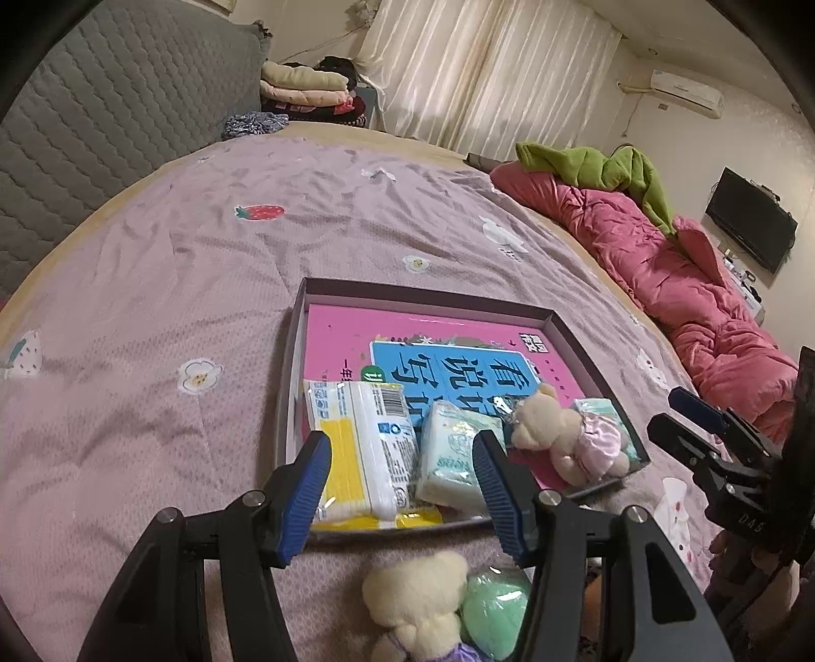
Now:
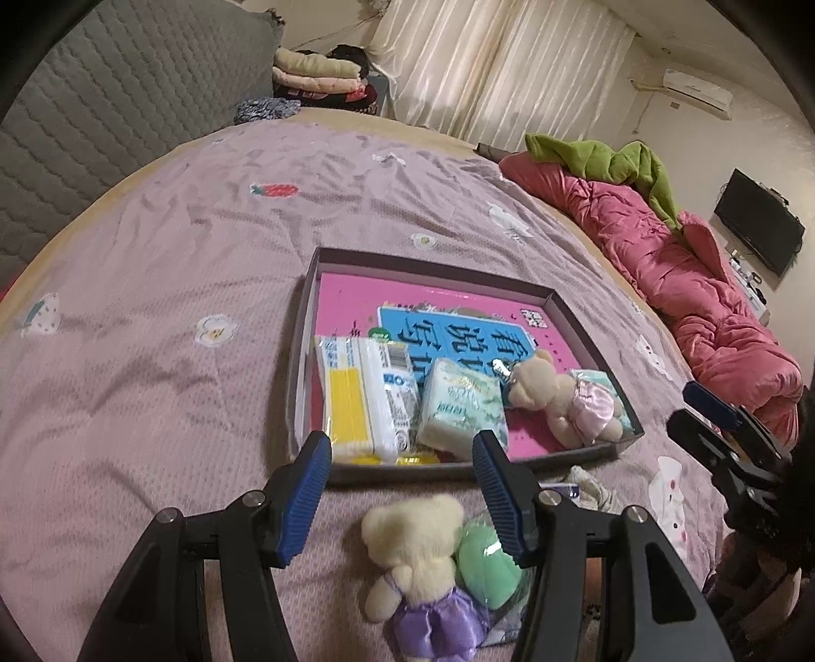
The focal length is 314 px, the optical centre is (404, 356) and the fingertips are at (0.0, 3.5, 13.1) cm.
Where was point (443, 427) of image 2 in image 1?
[445, 483]
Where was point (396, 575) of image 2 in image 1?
[399, 634]
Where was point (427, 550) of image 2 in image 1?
[431, 610]
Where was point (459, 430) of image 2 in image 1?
[461, 486]
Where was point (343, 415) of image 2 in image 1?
[336, 472]
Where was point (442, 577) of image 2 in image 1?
[447, 635]
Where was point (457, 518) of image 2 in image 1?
[461, 574]
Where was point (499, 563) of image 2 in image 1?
[503, 618]
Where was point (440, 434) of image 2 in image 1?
[441, 490]
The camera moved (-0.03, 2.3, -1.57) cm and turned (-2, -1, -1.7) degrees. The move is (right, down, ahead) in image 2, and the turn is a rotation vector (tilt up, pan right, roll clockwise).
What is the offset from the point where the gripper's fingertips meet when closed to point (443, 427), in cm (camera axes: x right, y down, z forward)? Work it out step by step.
Same point in image 1: (445, 483)
Lens distortion: too large to triangulate
Depth ~ 17.6 cm
Right of the camera ~ 2.3 cm
Down from the camera ~ 4.1 cm
Offset = (right, down, depth) - fingertips = (2.3, 4.1, 17.6) - (0.0, 3.5, 13.1) = (2.3, 0.6, 4.5) cm
Between the fingers? no
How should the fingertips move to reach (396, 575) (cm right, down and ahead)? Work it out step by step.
Same point in image 1: (399, 634)
Lens distortion: too large to triangulate
Depth ~ 12.9 cm
Right of the camera ~ -0.4 cm
Down from the camera ~ 10.9 cm
Offset = (right, down, depth) - fingertips = (-0.4, 10.9, 12.9) - (0.0, 3.5, 13.1) = (-0.4, 7.4, -0.2) cm
Between the fingers? no
